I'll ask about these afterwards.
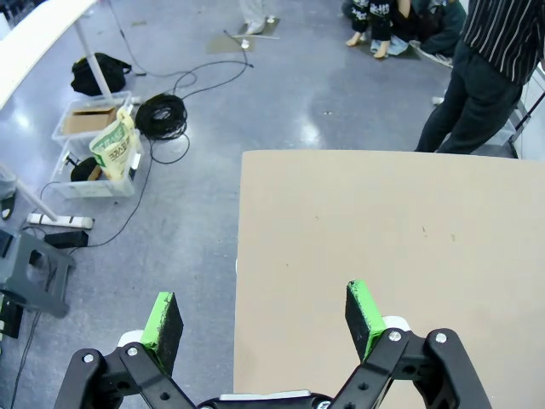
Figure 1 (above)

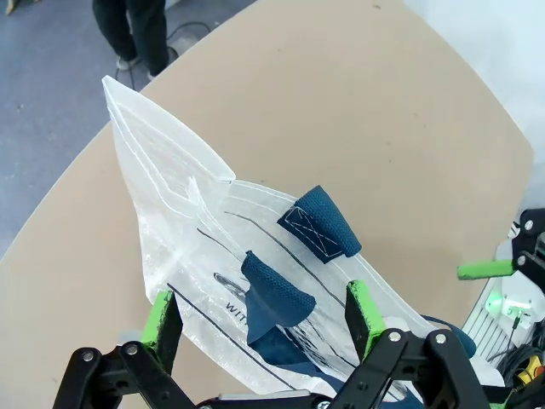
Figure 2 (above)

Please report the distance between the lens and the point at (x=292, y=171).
~0.39 metres
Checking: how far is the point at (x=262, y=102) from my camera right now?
~0.39 metres
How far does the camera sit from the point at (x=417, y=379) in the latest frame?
~0.09 metres
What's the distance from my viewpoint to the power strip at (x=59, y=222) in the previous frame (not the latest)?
~1.64 metres
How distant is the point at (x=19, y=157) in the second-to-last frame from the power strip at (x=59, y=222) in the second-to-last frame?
~1.08 metres
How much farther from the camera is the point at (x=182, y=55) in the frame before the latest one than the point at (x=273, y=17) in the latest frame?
1.93 metres
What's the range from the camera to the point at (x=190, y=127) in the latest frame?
~0.37 metres
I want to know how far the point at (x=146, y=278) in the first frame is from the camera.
~1.49 metres
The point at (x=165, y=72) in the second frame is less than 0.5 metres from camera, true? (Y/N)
Y
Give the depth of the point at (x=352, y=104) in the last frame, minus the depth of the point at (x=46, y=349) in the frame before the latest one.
-0.89 metres
